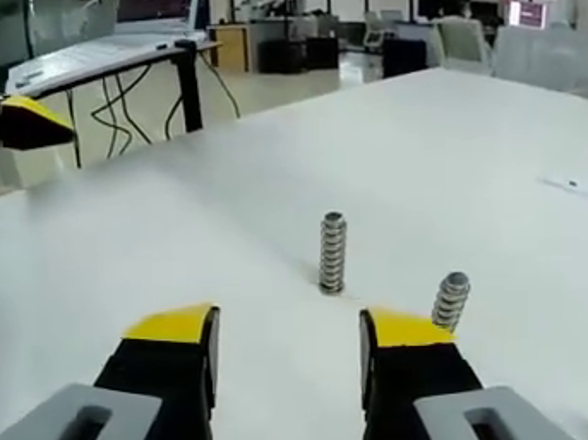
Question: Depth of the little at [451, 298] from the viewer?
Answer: Around 6.6 in.

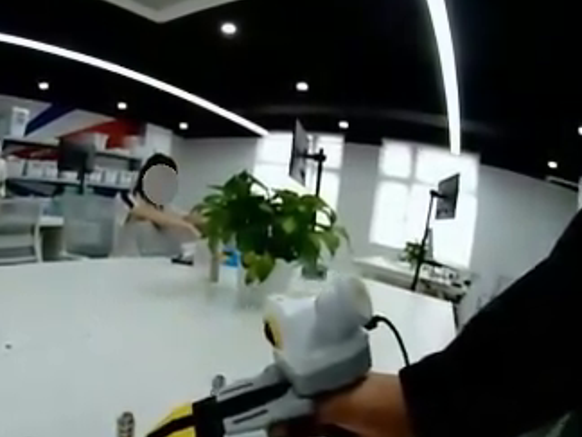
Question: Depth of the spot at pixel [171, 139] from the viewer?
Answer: Around 265.7 in.

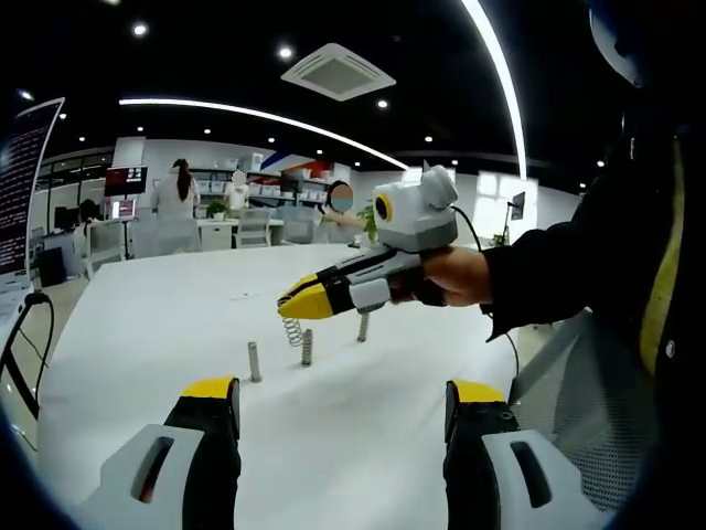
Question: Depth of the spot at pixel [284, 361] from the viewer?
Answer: Around 12.7 in.

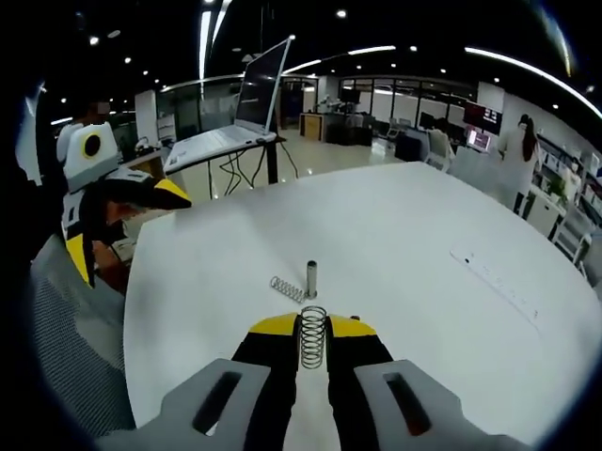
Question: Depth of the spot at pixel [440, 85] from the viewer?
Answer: Around 136.7 in.

